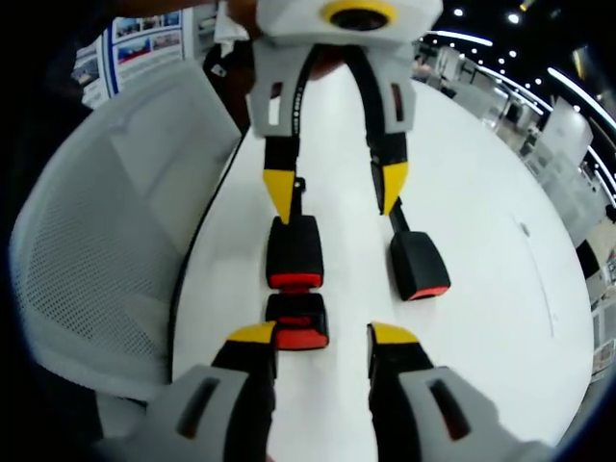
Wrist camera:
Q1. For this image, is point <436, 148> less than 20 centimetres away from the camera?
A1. nope

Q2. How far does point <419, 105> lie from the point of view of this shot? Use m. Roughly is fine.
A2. Estimated at 0.61 metres.

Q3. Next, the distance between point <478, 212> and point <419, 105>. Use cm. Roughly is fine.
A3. The distance is about 59 centimetres.

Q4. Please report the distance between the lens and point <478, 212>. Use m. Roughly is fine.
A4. Somewhere near 0.27 metres.

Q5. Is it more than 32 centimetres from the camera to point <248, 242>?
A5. nope

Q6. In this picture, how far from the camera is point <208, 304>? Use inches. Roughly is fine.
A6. About 7 inches from the camera.

